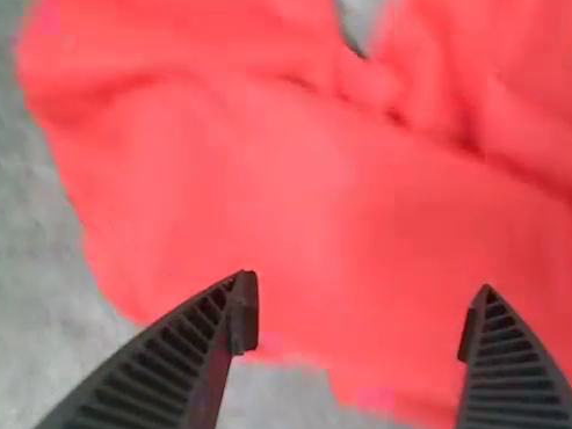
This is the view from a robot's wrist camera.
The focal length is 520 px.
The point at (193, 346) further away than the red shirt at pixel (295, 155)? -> No.
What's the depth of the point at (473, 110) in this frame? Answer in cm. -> I'd say 24.3 cm.
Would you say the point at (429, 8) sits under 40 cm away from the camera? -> Yes.
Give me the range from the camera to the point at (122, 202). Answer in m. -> Maybe 0.239 m.
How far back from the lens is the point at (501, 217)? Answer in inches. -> 10.0 in.
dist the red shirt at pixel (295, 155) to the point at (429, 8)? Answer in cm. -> roughly 8.9 cm
